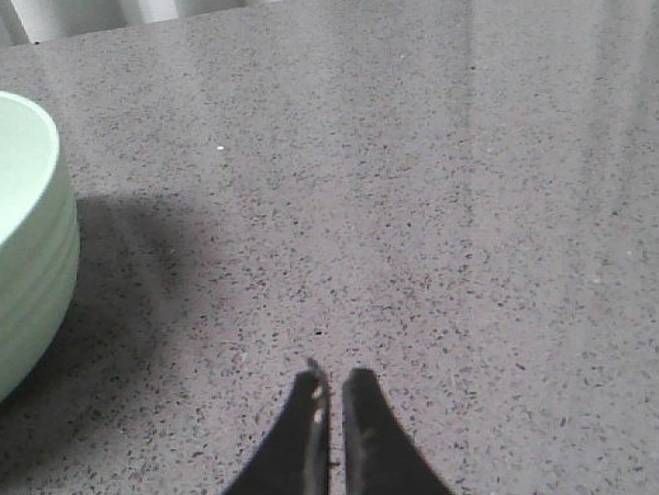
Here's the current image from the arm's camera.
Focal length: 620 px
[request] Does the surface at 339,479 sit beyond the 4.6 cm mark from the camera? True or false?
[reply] true
